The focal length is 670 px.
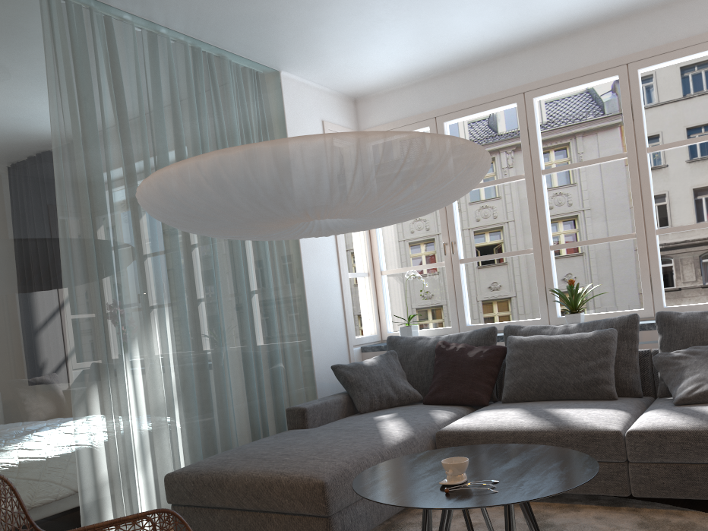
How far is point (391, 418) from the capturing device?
12.4 ft

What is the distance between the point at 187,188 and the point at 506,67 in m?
3.23

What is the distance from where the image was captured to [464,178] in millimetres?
2597

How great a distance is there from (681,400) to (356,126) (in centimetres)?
333

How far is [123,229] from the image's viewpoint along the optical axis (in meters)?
3.45

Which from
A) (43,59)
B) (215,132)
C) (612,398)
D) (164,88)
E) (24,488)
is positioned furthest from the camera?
(215,132)

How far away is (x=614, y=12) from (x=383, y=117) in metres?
1.81

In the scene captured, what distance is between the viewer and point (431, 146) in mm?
2313

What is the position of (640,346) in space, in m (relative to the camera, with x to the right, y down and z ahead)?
(1.75, 0.50, 4.07)

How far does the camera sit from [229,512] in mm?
2969

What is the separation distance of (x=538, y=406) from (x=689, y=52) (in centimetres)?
241

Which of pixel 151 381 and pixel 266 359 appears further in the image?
pixel 266 359

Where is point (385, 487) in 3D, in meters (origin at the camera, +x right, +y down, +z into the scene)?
(0.11, 0.75, 2.21)

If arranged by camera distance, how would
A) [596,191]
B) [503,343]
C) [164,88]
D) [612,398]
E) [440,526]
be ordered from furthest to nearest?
[596,191] → [503,343] → [164,88] → [612,398] → [440,526]

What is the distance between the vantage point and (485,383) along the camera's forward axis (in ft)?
13.2

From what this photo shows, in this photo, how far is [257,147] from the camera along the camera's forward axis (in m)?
2.19

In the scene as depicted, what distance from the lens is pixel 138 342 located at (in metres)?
3.42

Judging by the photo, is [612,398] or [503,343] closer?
[612,398]

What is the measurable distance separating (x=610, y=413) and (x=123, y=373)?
242cm

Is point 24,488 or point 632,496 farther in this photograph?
point 632,496

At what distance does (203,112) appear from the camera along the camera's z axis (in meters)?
4.07

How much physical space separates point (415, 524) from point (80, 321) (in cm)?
187

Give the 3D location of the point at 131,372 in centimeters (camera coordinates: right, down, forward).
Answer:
(-112, 54, 335)
